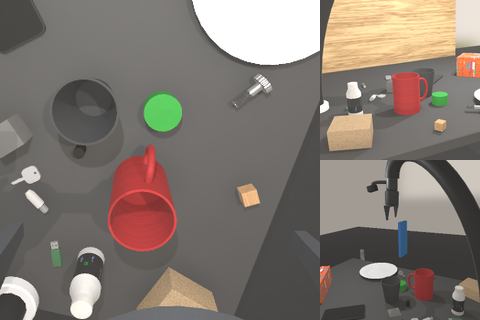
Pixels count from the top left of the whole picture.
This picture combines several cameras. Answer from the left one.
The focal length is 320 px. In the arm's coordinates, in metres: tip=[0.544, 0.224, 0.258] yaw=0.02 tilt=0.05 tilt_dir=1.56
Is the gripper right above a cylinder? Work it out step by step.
Cylinder: at (162, 110)
Spot straight below the gripper: (139, 92)
Error right in the image ≈ 0.032 m
Error up in the image ≈ -0.021 m
Image right, in the arm's axes = (cos(yaw), sin(yaw)) = (cos(0.02), sin(0.02)) = (1.000, 0.020)
Image up, in the arm's axes = (-sin(yaw), cos(yaw)) = (-0.020, 1.000)
Move = error right · image right + error up · image up = 0.032 · (1.000, 0.020) + (-0.021) · (-0.020, 1.000) = (0.032, -0.020) m
Target = tip + move = (0.544, 0.224) + (0.032, -0.020) = (0.576, 0.204) m
Length of the move = √(0.032² + (-0.020)²) = 0.038 m
Lined up (within 0.02 m)? 0.038 ≥ 0.02, so no
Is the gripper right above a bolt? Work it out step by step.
Bolt: at (254, 90)
Spot straight below the gripper: (139, 92)
Error right in the image ≈ 0.159 m
Error up in the image ≈ 0.008 m
Image right, in the arm's axes = (cos(yaw), sin(yaw)) = (cos(0.02), sin(0.02)) = (1.000, 0.020)
Image up, in the arm's axes = (-sin(yaw), cos(yaw)) = (-0.020, 1.000)
Move = error right · image right + error up · image up = 0.159 · (1.000, 0.020) + 0.008 · (-0.020, 1.000) = (0.159, 0.011) m
Target = tip + move = (0.544, 0.224) + (0.159, 0.011) = (0.703, 0.235) m
Length of the move = √(0.159² + 0.011²) = 0.159 m
Lined up (within 0.02 m)? 0.159 ≥ 0.02, so no
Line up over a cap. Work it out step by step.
Cap: at (80, 151)
Spot straight below the gripper: (139, 92)
Error right in the image ≈ -0.087 m
Error up in the image ≈ -0.085 m
Image right, in the arm's axes = (cos(yaw), sin(yaw)) = (cos(0.02), sin(0.02)) = (1.000, 0.020)
Image up, in the arm's axes = (-sin(yaw), cos(yaw)) = (-0.020, 1.000)
Move = error right · image right + error up · image up = -0.087 · (1.000, 0.020) + (-0.085) · (-0.020, 1.000) = (-0.085, -0.087) m
Target = tip + move = (0.544, 0.224) + (-0.085, -0.087) = (0.459, 0.137) m
Length of the move = √((-0.085)² + (-0.087)²) = 0.122 m
Lined up to begin with (within 0.02 m)? 0.122 ≥ 0.02, so no
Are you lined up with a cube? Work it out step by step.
Cube: at (8, 135)
Spot straight below the gripper: (139, 92)
Error right in the image ≈ -0.183 m
Error up in the image ≈ -0.056 m
Image right, in the arm's axes = (cos(yaw), sin(yaw)) = (cos(0.02), sin(0.02)) = (1.000, 0.020)
Image up, in the arm's axes = (-sin(yaw), cos(yaw)) = (-0.020, 1.000)
Move = error right · image right + error up · image up = -0.183 · (1.000, 0.020) + (-0.056) · (-0.020, 1.000) = (-0.182, -0.060) m
Target = tip + move = (0.544, 0.224) + (-0.182, -0.060) = (0.362, 0.164) m
Length of the move = √((-0.182)² + (-0.060)²) = 0.192 m
Lined up (within 0.02 m)? 0.192 ≥ 0.02, so no
